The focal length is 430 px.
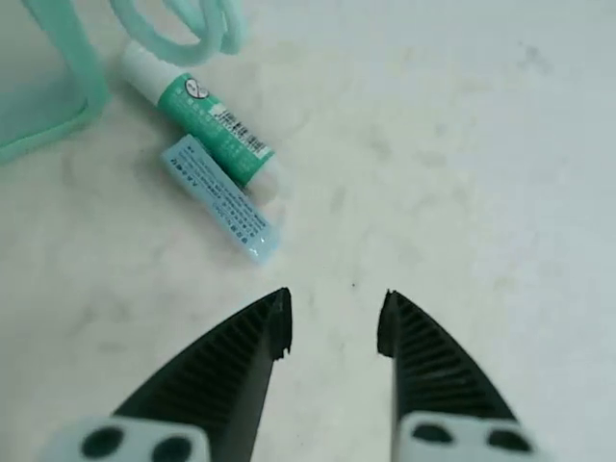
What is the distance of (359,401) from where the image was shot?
0.20 m

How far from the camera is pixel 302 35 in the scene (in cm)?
20.6

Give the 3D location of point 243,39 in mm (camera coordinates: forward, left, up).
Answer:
(196, 33, 86)

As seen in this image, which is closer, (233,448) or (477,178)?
(233,448)

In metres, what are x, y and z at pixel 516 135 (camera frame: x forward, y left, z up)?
(0.229, -0.105, 0.050)

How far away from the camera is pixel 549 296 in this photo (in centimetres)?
22.7

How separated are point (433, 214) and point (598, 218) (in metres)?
0.10

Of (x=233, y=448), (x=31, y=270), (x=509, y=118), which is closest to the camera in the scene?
(x=233, y=448)

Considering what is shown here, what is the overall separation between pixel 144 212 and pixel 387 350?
119mm

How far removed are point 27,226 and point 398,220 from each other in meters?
0.16

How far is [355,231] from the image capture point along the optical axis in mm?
206

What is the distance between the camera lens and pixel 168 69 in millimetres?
181

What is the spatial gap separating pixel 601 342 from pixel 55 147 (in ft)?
0.92

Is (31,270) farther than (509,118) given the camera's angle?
No

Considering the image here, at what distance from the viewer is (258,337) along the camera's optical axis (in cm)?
10.8

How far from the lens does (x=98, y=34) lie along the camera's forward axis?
18.3 centimetres

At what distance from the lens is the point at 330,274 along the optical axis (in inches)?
7.94

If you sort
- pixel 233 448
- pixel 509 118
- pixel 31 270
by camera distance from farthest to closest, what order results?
1. pixel 509 118
2. pixel 31 270
3. pixel 233 448

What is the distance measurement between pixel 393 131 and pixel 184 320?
13.1 cm

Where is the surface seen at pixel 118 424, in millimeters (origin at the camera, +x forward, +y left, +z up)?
(74, 34, -33)

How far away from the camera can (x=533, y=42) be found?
0.23 m

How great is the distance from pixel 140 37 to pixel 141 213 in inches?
2.87
